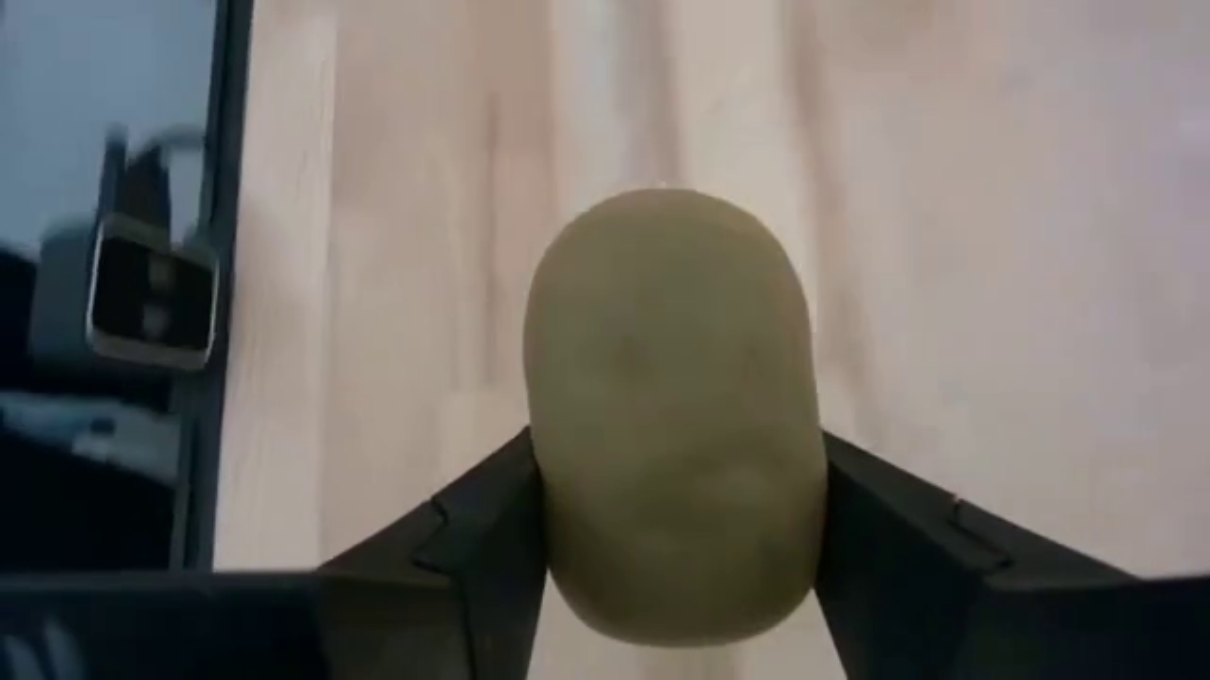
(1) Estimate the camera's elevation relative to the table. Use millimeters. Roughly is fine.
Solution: It's 194 millimetres up.
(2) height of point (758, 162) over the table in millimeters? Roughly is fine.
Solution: It's 0 millimetres up.
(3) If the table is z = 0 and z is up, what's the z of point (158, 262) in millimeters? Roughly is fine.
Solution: It's 32 millimetres up.
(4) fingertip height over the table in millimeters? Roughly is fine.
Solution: I'd estimate 83 millimetres.
